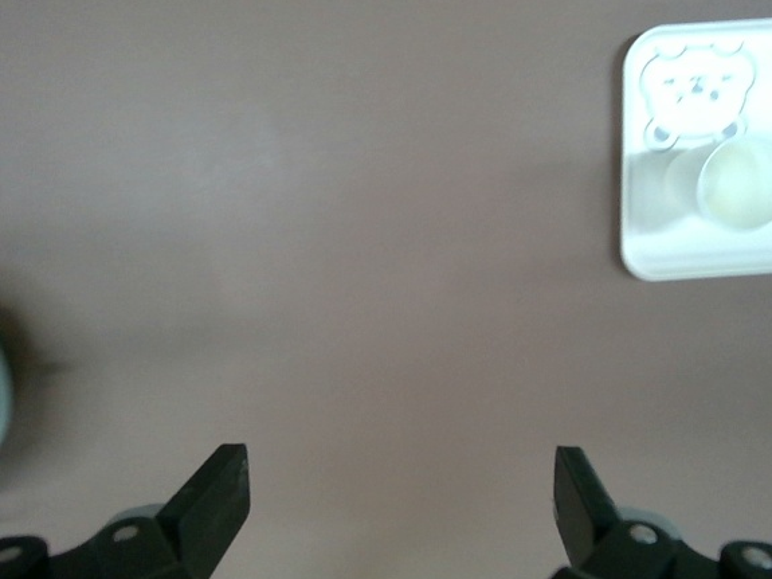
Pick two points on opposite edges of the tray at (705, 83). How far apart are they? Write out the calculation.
Actual size ~ 22.5 cm
Edge pixels: (739, 22), (739, 274)
Apparent size = 274 - 22 = 252 px
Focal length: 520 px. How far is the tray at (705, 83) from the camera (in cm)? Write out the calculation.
Distance = focal length * actual size / apparent size = 520 * 22.5 / 252 = 46.4 cm
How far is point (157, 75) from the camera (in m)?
0.45
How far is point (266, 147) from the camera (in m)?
0.47
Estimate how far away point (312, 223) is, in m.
0.48
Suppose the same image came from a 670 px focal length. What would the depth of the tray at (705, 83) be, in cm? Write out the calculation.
Distance = focal length * actual size / apparent size = 670 * 22.5 / 252 = 59.8 cm
